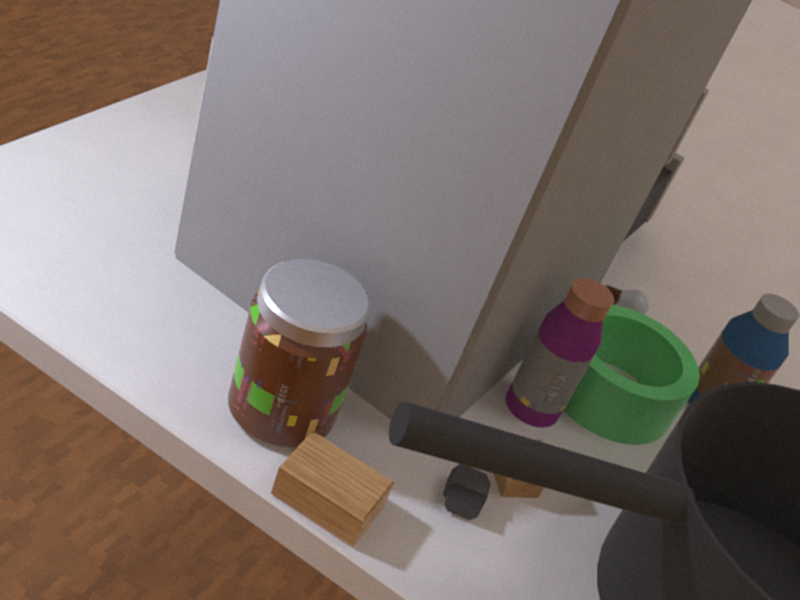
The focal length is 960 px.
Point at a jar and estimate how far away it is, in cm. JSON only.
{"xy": [298, 351], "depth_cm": 55.2}
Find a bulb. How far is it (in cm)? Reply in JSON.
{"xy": [630, 299], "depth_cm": 82.0}
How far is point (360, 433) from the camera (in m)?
0.635
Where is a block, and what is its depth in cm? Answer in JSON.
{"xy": [332, 488], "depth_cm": 55.7}
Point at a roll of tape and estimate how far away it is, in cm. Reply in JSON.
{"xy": [624, 399], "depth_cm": 67.8}
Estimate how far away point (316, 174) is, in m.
0.606
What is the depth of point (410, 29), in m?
0.526
